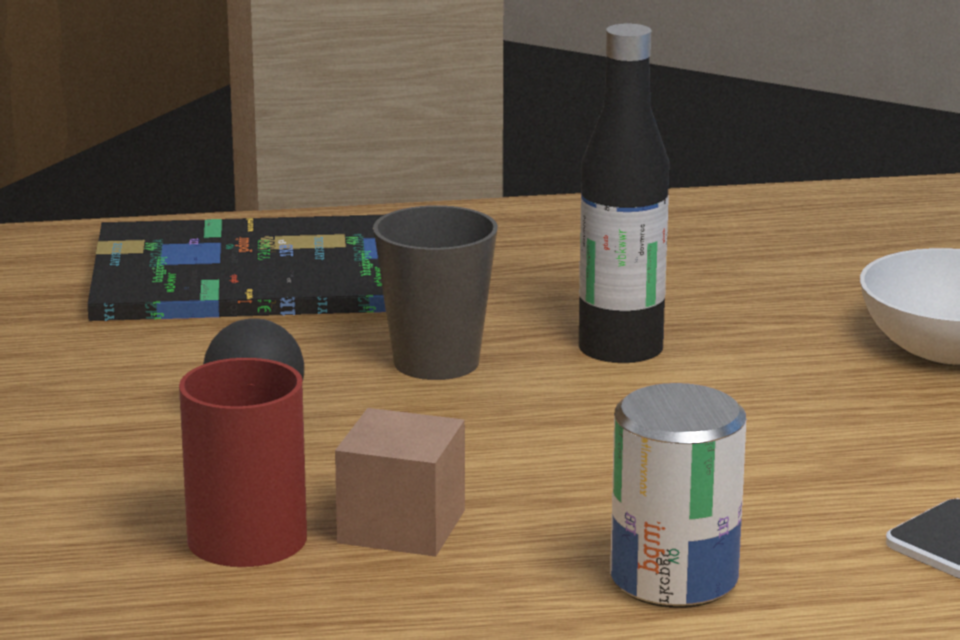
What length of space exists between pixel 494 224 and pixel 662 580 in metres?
0.37

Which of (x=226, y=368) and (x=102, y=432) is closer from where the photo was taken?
(x=226, y=368)

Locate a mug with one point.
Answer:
(243, 461)

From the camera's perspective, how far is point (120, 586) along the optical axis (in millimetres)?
1405

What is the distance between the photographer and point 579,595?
1.40 metres

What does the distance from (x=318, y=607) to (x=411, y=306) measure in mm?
317

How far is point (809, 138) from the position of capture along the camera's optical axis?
5.00 m

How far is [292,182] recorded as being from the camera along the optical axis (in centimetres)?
289.6

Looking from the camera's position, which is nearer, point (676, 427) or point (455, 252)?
point (676, 427)

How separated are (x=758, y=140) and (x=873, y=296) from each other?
333.8 centimetres

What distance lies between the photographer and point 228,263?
1.83m

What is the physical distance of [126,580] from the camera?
4.630ft

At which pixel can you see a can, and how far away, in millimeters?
(677, 494), 1350 millimeters

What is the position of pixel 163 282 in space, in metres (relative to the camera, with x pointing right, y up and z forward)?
(-0.233, 0.028, 1.798)

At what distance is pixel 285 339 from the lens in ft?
5.22

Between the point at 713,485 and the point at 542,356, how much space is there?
0.37 metres

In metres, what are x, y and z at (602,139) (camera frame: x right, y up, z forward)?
(0.083, 0.122, 1.648)

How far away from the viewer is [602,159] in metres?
1.65

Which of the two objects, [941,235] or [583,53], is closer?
[941,235]
